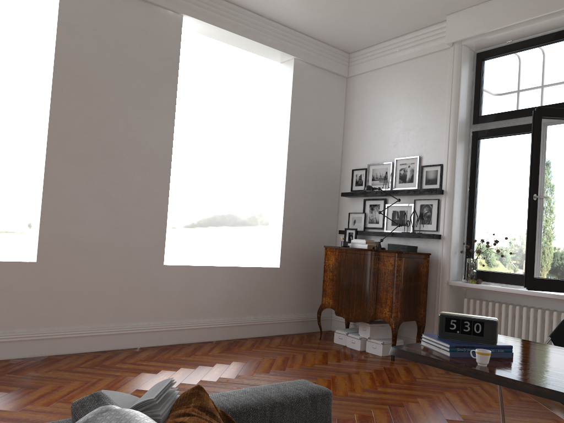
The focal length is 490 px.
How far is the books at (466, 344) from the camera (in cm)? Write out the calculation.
Edges: (421, 338), (512, 349)
Real size: about 45.3 cm
Apparent size = sqrt((512 - 421)^2 + (349 - 338)^2) = 92 px
Distance from the camera = focal length * real size / apparent size = 490 * 45.3 / 92 = 241.3 cm
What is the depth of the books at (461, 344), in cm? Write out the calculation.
Edges: (421, 340), (511, 351)
Real size: about 45.0 cm
Apparent size = sqrt((511 - 421)^2 + (351 - 340)^2) = 91 px
Distance from the camera = focal length * real size / apparent size = 490 * 45.0 / 91 = 242.3 cm
